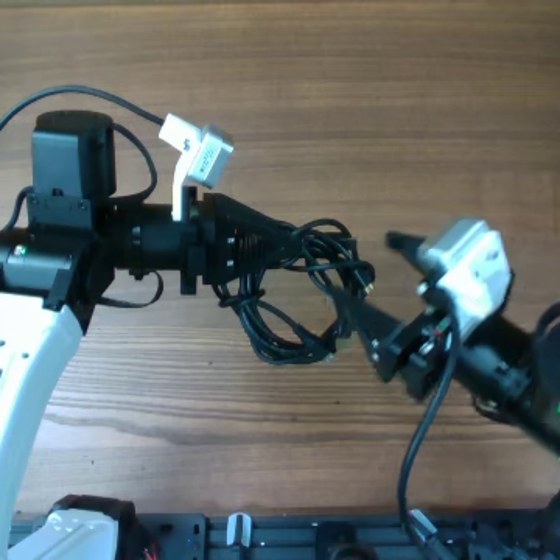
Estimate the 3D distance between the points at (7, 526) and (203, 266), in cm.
25.9
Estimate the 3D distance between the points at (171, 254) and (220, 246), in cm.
4.1
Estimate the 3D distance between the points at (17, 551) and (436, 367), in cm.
35.4
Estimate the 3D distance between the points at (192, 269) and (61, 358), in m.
0.138
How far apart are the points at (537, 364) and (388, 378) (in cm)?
14.9
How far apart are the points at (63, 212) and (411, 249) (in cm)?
27.0
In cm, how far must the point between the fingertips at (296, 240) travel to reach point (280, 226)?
1.9
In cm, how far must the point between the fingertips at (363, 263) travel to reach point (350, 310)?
4.1
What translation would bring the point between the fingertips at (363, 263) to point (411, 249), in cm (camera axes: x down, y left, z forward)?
-1.1, -3.8, 0.7
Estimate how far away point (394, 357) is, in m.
0.480
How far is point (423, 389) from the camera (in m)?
0.504
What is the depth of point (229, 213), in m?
0.581
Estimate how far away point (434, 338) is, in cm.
47.2
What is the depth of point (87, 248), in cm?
51.8
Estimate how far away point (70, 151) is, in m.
0.519
